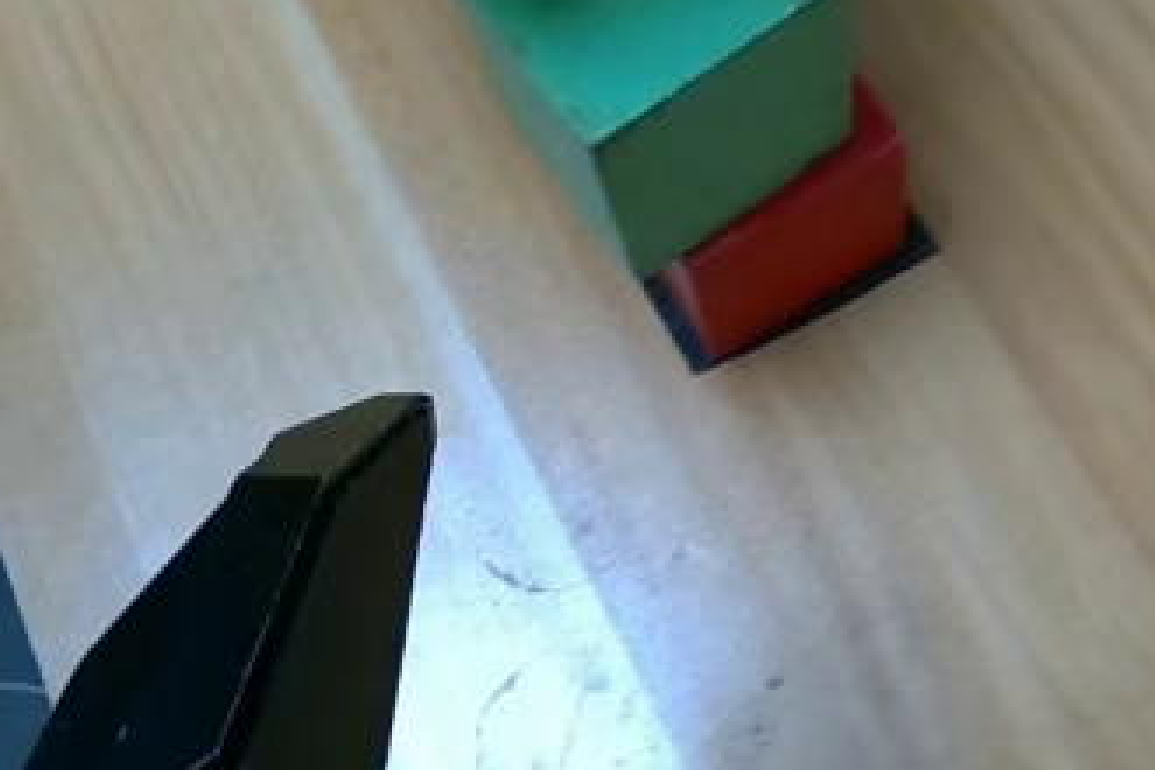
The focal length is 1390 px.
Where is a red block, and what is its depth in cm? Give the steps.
Location: (810, 239)
Opposite edges: (702, 340), (898, 140)
Span in pixels = √((898 - 702)² + (340 - 140)²) = 280 px
Actual span ≈ 4.6 cm
Depth = focal length × actual span / span in pixels = 1390 × 4.6 / 280 = 22.8 cm
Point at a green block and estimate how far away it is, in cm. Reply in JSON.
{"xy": [663, 15], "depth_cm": 18.2}
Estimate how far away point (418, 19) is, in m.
0.280
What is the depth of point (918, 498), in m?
0.229
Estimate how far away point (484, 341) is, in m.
0.250
